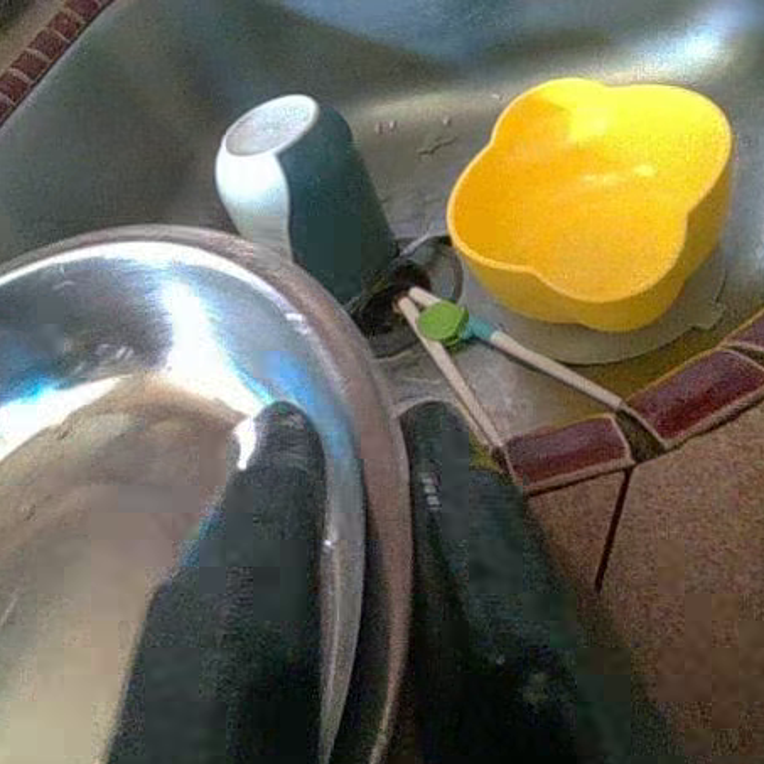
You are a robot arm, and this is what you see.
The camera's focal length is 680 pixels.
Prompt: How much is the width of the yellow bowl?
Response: That'd be about 107 mm.

